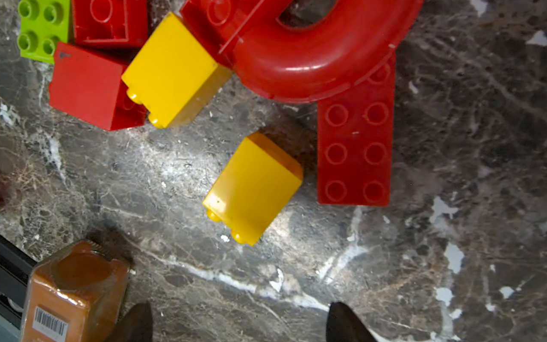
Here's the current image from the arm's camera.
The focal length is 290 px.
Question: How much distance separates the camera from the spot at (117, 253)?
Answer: Around 186mm.

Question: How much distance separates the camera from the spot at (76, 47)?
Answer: Around 127mm.

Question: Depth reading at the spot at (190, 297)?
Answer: Around 186mm.

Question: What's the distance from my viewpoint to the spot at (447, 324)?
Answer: Around 170mm.

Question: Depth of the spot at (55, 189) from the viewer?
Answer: Around 182mm.

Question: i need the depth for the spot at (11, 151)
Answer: Around 180mm.

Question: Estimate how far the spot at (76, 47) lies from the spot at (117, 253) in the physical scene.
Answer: Around 124mm.

